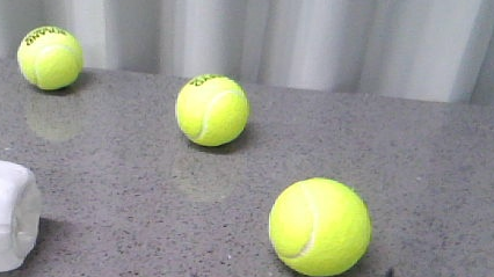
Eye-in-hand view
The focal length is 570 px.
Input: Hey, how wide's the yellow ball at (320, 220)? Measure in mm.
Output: 67 mm
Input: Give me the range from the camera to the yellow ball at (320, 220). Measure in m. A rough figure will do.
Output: 0.37 m
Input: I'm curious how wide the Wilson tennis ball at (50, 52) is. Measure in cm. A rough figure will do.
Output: 7 cm
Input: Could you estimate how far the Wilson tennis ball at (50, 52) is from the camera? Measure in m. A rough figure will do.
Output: 0.59 m
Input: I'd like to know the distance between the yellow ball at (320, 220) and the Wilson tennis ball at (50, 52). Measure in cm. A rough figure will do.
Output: 35 cm
